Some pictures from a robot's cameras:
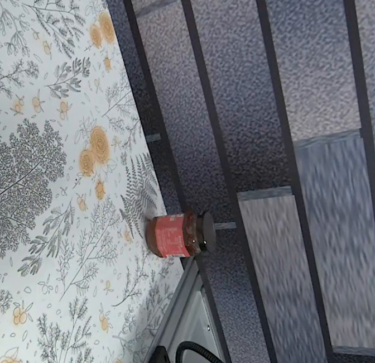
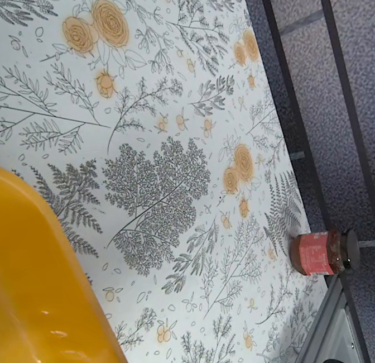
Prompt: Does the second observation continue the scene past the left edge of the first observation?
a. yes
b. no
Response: a

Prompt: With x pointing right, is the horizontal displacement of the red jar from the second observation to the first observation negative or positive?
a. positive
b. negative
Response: b

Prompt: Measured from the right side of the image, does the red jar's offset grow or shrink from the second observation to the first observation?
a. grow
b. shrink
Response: a

